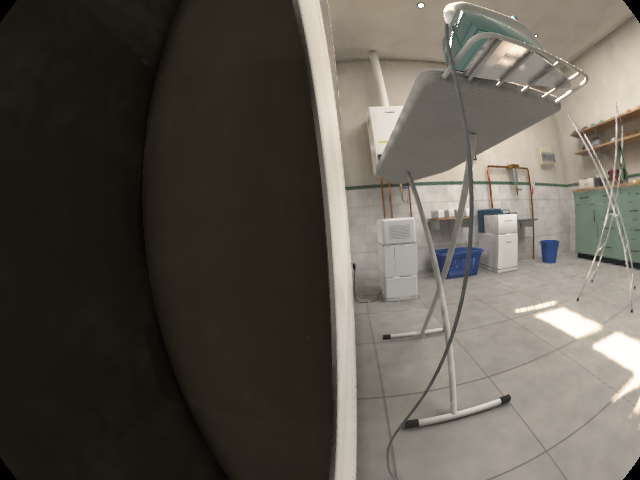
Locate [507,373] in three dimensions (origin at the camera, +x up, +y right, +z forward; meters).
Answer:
(-0.528, 0.741, 0.600)

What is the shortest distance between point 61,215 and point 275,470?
1.201 feet

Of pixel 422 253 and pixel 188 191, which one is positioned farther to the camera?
pixel 422 253

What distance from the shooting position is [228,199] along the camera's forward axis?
17.6cm

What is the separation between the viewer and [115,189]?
0.501ft

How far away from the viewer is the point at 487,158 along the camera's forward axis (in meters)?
2.266

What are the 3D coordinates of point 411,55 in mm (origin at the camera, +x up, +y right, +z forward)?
(2394, 1187, 2193)

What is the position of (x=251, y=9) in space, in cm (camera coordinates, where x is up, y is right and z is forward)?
(25.9, -7.7, 16.2)

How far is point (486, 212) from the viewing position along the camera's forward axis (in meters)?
2.167

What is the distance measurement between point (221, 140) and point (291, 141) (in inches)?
2.49

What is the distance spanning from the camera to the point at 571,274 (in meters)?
1.313

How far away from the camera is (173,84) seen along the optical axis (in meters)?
0.178

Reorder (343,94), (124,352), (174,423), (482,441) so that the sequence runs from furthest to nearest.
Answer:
(343,94) → (482,441) → (174,423) → (124,352)

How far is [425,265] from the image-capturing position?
2.464 metres

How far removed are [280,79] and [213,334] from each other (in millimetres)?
234

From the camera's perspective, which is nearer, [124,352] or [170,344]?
[124,352]

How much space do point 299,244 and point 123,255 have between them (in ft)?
0.551

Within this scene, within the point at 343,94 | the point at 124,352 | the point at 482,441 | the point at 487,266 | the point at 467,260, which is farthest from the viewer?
the point at 343,94

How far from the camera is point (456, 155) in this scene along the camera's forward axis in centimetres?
72.1

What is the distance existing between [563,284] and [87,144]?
256.7 centimetres

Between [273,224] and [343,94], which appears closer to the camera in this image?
[273,224]

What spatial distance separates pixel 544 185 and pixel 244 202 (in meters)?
3.872

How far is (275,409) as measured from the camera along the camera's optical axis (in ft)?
0.611
